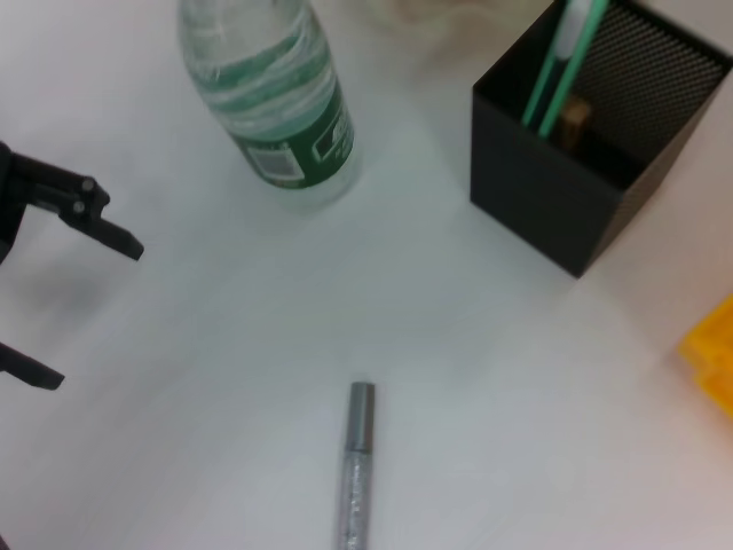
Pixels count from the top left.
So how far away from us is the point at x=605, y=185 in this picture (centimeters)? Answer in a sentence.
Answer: The point at x=605, y=185 sits 25.4 centimeters from the camera.
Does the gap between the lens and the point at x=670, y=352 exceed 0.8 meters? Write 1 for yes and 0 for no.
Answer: 0
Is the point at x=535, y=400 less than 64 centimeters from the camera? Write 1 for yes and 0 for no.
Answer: 1
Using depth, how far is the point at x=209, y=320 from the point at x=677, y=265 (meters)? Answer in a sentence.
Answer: The segment joining the point at x=209, y=320 and the point at x=677, y=265 has a length of 0.242 meters.
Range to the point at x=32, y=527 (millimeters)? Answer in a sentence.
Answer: In camera coordinates, the point at x=32, y=527 has a depth of 350 millimeters.
